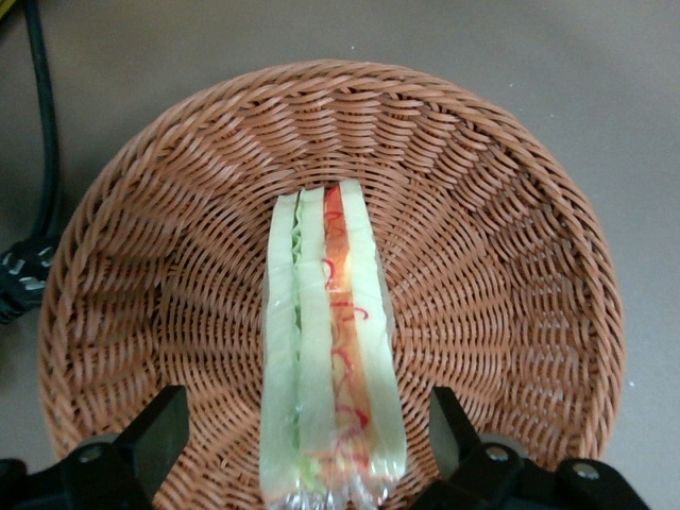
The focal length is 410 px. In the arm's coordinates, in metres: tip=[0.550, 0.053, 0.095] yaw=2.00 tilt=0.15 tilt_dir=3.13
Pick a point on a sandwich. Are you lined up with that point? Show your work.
Sandwich: pixel (333, 351)
Spot straight below the gripper: (312, 392)
Error right in the picture ≈ 0.008 m
Error up in the picture ≈ 0.018 m
Picture right, in the arm's axes = (cos(yaw), sin(yaw)) = (cos(2.00), sin(2.00)) = (-0.416, 0.909)
Picture up, in the arm's axes = (-sin(yaw), cos(yaw)) = (-0.909, -0.416)
Move = error right * picture right + error up * picture up = 0.008 * (-0.416, 0.909) + 0.018 * (-0.909, -0.416) = (-0.020, 0.000) m
Goal = tip + move = (0.550, 0.053) + (-0.020, 0.000) = (0.530, 0.053) m
Length of the move = sqrt((-0.020)^2 + 0.000^2) = 0.02000 m
Lined up (within 0.02 m)? 0.02000 >= 0.02, so no
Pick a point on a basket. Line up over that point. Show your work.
Basket: pixel (191, 276)
Spot straight below the gripper: (312, 392)
Error right in the picture ≈ -0.069 m
Error up in the picture ≈ 0.043 m
Picture right, in the arm's axes = (cos(yaw), sin(yaw)) = (cos(2.00), sin(2.00)) = (-0.416, 0.909)
Picture up, in the arm's axes = (-sin(yaw), cos(yaw)) = (-0.909, -0.416)
Move = error right * picture right + error up * picture up = -0.069 * (-0.416, 0.909) + 0.043 * (-0.909, -0.416) = (-0.010, -0.081) m
Goal = tip + move = (0.550, 0.053) + (-0.010, -0.081) = (0.540, -0.028) m
Length of the move = sqrt((-0.010)^2 + (-0.081)^2) = 0.082 m
Already lined up (within 0.02 m)? 0.082 >= 0.02, so no
